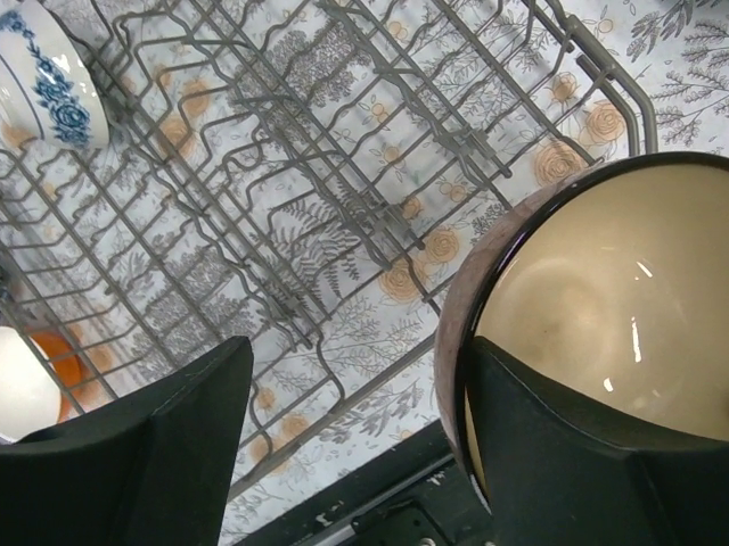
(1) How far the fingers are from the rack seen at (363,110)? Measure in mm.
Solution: I'd put it at 284 millimeters.
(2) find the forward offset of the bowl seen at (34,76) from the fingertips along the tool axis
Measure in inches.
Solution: 10.1 inches from the fingertips.
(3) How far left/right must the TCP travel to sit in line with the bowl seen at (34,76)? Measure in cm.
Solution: About 24.1 centimeters left.
